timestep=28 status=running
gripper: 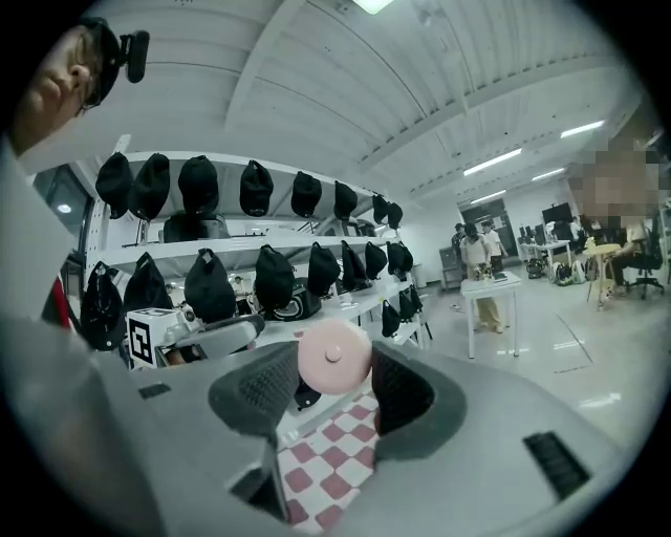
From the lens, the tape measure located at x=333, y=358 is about 10.0 centimetres away.
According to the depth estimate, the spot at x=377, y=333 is 137.8 centimetres from the camera.
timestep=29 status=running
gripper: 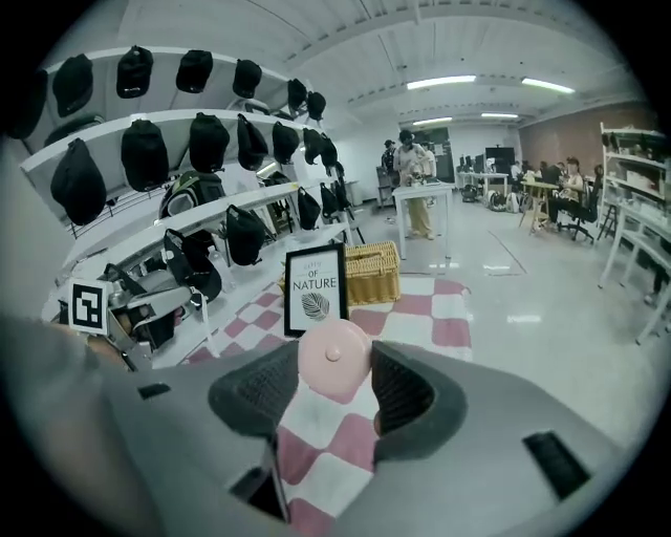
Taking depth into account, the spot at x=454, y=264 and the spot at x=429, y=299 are 146.0 centimetres apart.
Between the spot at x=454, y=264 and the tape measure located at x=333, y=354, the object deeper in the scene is the spot at x=454, y=264.
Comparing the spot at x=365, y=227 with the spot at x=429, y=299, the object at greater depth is the spot at x=365, y=227.
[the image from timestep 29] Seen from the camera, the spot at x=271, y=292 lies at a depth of 53.9 centimetres.
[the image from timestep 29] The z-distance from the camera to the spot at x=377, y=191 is 424.8 centimetres.
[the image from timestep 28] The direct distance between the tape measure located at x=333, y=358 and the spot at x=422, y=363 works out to 5.8 centimetres.
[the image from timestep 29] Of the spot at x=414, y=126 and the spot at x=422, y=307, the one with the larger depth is the spot at x=414, y=126.
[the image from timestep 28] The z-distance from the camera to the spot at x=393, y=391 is 7.5 centimetres.
